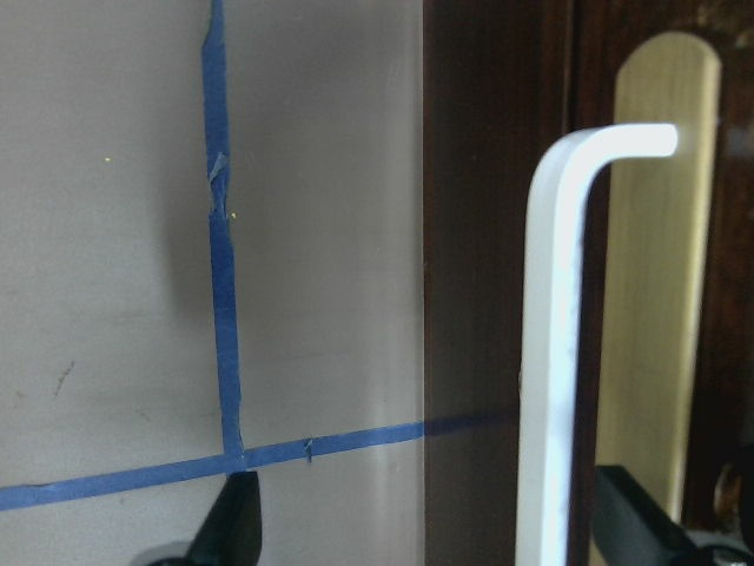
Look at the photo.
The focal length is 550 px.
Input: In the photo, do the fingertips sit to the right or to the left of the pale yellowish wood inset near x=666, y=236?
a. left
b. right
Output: a. left
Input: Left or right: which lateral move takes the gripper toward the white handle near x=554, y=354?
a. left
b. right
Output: b. right
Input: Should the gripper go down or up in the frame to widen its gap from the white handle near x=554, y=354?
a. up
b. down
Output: b. down
